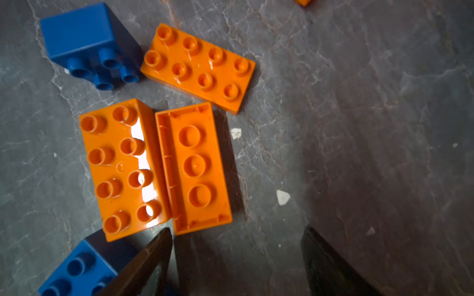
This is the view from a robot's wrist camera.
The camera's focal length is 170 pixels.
If a grasp were aimed at the exact centre of this view, on which side of the blue brick @ (91, 44) would the gripper close, right or left?
A. right
B. left
A
If the arm must grab whichever item is horizontally nearer the right edge of the image, which does it take, the orange plastic brick @ (185, 63) or the blue brick @ (91, 44)?
A. the orange plastic brick
B. the blue brick
A
